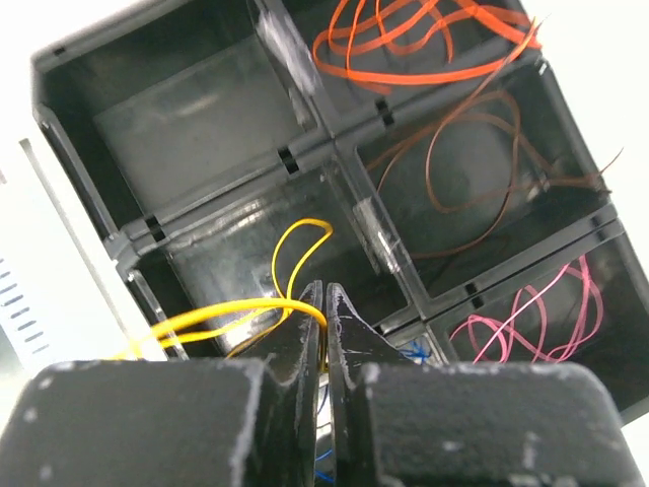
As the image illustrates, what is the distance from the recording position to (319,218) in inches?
12.43

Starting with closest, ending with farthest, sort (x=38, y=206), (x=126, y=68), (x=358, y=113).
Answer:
(x=358, y=113) → (x=126, y=68) → (x=38, y=206)

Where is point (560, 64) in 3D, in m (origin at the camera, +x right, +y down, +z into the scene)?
(0.188, -0.147, 0.317)

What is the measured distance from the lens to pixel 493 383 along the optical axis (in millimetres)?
34

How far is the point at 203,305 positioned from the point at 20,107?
7.38 inches

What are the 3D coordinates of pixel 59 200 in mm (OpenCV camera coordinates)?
(-210, -36, 307)

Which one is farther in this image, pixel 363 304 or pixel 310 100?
pixel 363 304

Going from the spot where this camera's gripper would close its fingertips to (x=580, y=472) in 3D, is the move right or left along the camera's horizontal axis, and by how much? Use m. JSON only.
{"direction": "right", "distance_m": 0.021}

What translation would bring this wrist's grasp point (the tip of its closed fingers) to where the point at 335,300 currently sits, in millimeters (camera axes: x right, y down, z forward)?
(4, 0, -23)

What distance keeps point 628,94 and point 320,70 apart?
9.90 inches

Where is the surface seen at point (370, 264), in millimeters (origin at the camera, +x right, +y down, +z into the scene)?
(34, 14, 317)

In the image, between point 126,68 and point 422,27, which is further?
point 422,27

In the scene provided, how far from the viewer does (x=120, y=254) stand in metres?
0.25

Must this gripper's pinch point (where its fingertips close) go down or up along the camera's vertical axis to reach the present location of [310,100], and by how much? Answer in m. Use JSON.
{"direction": "up", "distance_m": 0.103}

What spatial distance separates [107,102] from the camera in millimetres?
292

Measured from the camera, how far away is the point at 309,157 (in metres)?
0.23

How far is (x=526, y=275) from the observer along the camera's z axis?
0.24 metres

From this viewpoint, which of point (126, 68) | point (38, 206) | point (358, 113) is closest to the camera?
point (358, 113)

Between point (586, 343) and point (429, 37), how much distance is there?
0.28m

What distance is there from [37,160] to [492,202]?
1.183 ft

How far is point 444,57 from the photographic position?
311 mm

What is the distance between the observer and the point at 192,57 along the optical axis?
0.952 ft

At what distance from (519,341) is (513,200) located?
114 mm

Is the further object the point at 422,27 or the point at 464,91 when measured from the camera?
the point at 422,27

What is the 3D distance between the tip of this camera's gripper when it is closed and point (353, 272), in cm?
17.0

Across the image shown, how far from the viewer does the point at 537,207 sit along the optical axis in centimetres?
31.8

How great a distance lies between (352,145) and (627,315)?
260 millimetres
